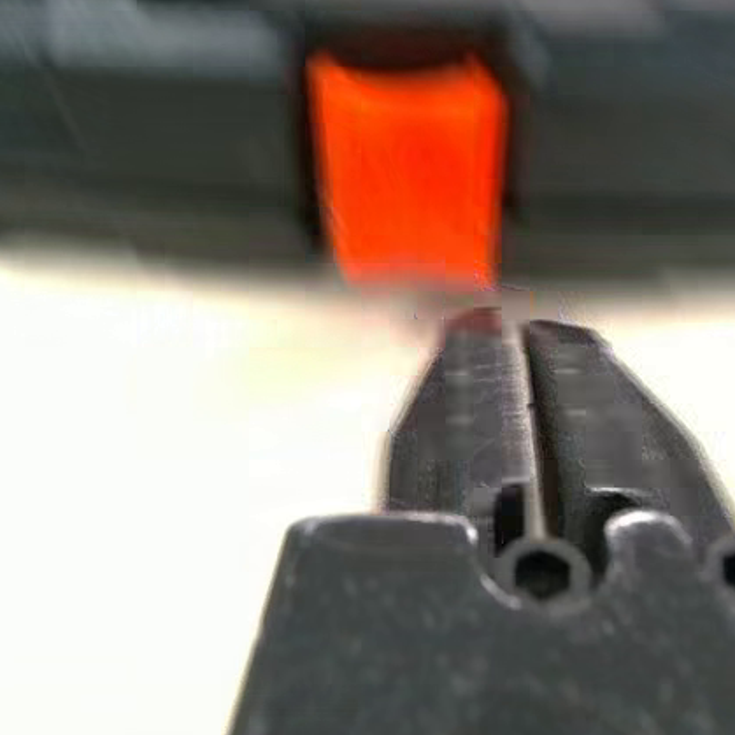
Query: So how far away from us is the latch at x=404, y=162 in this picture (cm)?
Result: About 10.7 cm
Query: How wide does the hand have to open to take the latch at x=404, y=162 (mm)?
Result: About 30 mm
